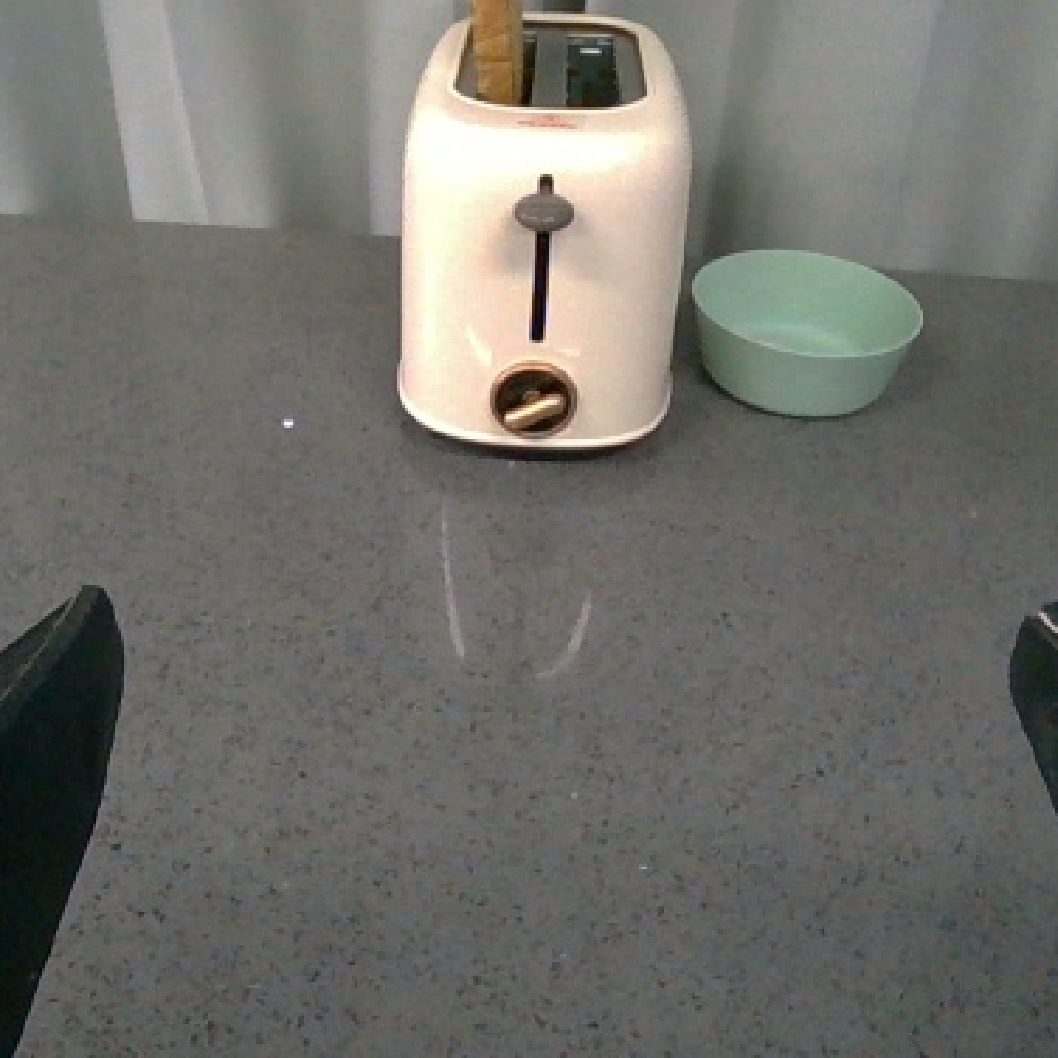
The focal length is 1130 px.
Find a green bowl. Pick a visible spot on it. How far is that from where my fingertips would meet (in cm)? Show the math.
Where the fingertips would meet: at (556, 635), depth ≈ 10.2 cm
Green bowl: at (786, 310), depth ≈ 65.6 cm
Forward = object depth - fingertip depth = 65.6 - 10.2 = 55.4 cm
Right of the fingertips ≈ 18.3 cm
Down from the fingertips ≈ -7.3 cm
Straight-line distance = √(forward² + right² + down²) = √(55.4² + 18.3² + (-7.3)²) = 58.8 cm
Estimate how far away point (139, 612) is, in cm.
45.3
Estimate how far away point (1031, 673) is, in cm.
9.8
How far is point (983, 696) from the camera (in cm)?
42.0
